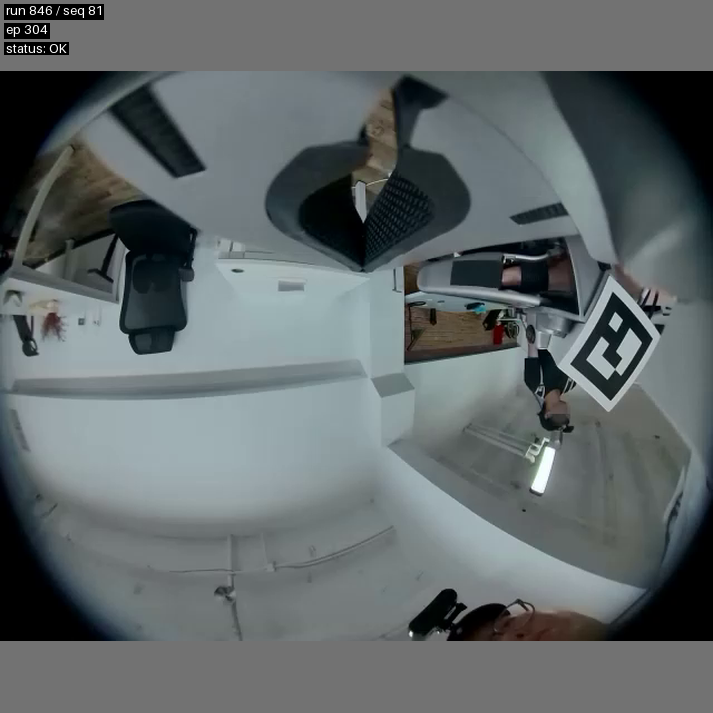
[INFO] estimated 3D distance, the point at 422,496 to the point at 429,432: 3.4 ft.
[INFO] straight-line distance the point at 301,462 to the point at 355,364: 3.3 ft.
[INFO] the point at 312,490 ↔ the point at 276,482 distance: 1.2 ft.
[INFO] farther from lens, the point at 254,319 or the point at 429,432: The point at 429,432.
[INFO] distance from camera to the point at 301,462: 4.1 ft.
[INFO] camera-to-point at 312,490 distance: 4.3 ft.
